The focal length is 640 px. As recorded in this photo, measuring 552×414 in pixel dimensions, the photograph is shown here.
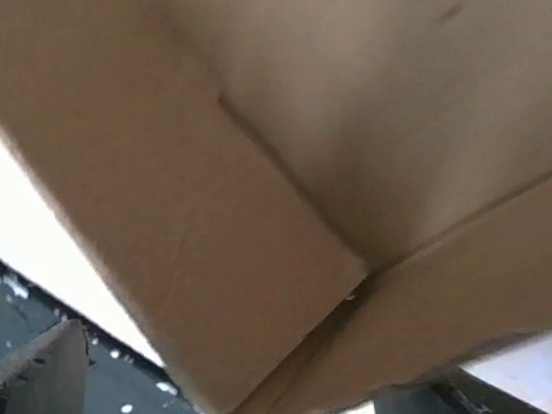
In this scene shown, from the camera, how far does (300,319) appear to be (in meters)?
0.142

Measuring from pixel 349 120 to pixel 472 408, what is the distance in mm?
81

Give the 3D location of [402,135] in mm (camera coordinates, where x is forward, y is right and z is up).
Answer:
(151, 29, 16)

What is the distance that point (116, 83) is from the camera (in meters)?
0.148

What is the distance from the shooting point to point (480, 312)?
0.109 m

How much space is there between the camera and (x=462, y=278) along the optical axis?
0.127 meters

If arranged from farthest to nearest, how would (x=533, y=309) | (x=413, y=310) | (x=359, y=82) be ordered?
(x=359, y=82) > (x=413, y=310) > (x=533, y=309)

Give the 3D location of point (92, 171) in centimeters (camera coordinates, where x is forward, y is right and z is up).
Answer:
(13.2, -3.8, 0.7)

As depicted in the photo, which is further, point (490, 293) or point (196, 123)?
point (196, 123)

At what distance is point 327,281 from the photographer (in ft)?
0.499

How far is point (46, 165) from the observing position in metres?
0.126

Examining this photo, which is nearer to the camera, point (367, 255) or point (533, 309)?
point (533, 309)

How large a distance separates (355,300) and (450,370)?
0.053 meters

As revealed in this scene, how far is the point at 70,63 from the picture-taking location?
142mm

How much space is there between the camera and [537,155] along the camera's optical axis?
0.138 m

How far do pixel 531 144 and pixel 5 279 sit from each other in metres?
0.201

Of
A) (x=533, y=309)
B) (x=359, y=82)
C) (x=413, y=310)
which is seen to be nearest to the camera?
(x=533, y=309)

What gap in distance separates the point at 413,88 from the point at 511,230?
3.8cm

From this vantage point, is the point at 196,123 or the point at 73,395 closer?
the point at 73,395

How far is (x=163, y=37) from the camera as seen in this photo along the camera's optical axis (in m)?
0.166

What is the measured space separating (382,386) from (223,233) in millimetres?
52

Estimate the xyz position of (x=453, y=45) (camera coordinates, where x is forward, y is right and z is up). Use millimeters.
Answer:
(139, 37, 34)

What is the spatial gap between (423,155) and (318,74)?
3.1cm
